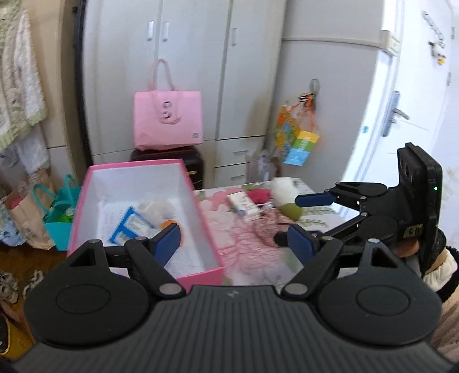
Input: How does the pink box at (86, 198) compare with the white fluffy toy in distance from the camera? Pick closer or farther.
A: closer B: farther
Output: A: closer
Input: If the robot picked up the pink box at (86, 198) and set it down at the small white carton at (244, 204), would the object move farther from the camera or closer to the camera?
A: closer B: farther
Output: B: farther
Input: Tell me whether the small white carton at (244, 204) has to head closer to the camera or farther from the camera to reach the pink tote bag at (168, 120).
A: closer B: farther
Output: B: farther
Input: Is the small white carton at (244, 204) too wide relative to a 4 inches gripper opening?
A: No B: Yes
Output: A: No
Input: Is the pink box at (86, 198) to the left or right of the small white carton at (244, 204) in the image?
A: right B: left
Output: B: left
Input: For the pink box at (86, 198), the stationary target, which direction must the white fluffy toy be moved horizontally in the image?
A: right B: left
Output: B: left
